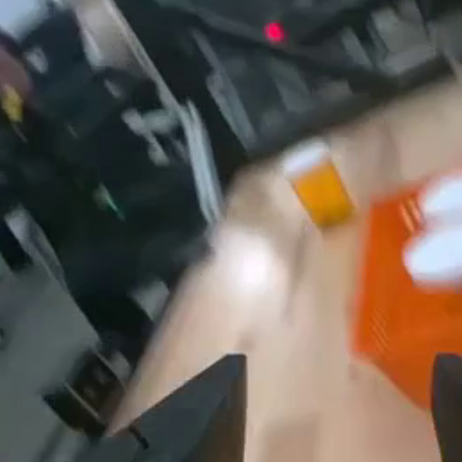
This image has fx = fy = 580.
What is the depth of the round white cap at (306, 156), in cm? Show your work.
True size ~ 4.4 cm
Opposite edges: (282, 169), (328, 146)
Size in pixels = sqrt((328 - 282)**2 + (169 - 146)**2) = 51 px
Depth = focal length * true size / size in pixels = 580 * 4.4 / 51 = 50.0 cm
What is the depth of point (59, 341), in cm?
290.3
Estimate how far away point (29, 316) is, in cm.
345.0
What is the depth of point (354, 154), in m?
0.64
